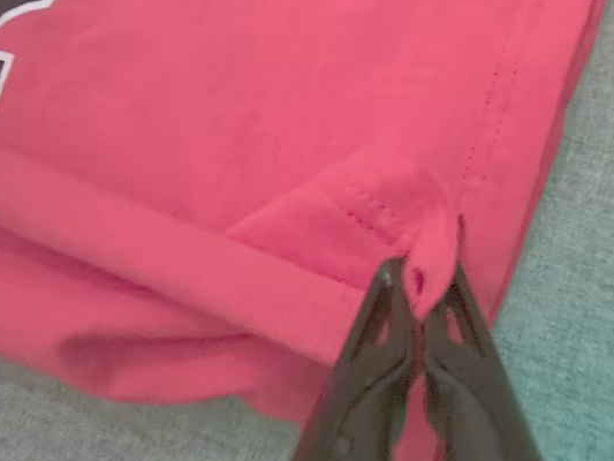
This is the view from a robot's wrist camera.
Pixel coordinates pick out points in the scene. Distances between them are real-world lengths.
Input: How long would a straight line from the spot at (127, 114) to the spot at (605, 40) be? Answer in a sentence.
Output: It's about 0.123 meters.
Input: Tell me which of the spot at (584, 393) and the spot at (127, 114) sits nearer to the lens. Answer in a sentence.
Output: The spot at (584, 393) is closer.
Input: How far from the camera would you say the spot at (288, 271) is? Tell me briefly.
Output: Close to 0.118 meters.
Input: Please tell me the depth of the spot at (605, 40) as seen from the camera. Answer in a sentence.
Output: It's about 0.129 meters away.
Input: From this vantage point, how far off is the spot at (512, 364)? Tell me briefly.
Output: Somewhere near 0.117 meters.
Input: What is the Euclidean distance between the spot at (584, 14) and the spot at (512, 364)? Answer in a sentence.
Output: I'd say 0.087 meters.
